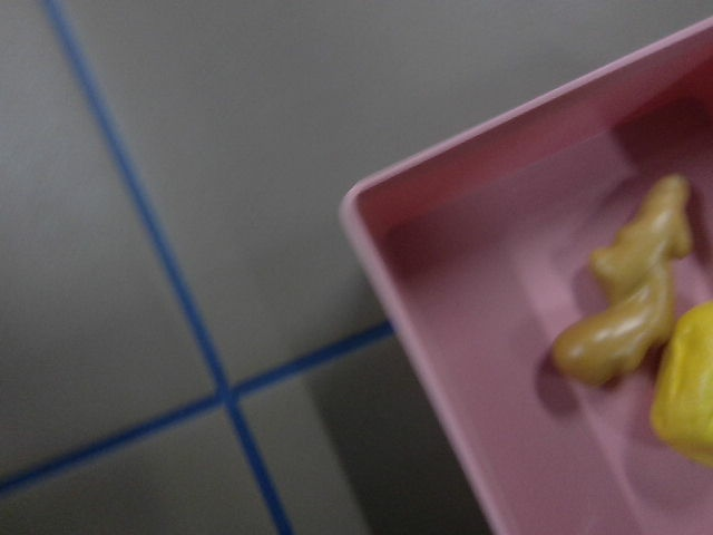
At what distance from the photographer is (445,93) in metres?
0.346

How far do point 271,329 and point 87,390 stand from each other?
13.7cm

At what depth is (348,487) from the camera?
33.3 cm

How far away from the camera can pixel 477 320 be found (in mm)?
328

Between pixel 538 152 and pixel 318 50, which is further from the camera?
pixel 318 50

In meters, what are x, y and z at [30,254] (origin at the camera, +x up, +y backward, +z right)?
(0.011, -0.371, -0.234)

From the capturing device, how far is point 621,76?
0.256m

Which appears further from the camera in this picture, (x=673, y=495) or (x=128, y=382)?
(x=128, y=382)

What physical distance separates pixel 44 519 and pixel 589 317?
0.387m

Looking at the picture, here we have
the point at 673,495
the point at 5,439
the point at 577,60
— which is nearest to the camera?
the point at 673,495

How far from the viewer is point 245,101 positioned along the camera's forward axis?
0.362 metres

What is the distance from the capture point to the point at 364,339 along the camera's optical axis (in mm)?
339

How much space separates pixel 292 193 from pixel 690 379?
264mm

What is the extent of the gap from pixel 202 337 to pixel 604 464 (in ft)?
0.877

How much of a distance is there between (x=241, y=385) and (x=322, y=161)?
160 mm

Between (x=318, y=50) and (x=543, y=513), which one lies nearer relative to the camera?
(x=543, y=513)

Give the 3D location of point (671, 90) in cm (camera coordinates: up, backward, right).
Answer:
(10.7, -30.6, 18.6)

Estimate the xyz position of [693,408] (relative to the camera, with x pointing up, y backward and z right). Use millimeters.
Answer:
(-76, -283, 185)

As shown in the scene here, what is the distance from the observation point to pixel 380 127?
1.147 ft

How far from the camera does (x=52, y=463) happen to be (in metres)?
0.357

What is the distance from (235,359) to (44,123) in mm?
226

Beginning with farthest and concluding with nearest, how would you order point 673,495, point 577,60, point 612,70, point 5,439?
1. point 5,439
2. point 577,60
3. point 673,495
4. point 612,70

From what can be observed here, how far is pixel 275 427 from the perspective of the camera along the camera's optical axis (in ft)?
1.121
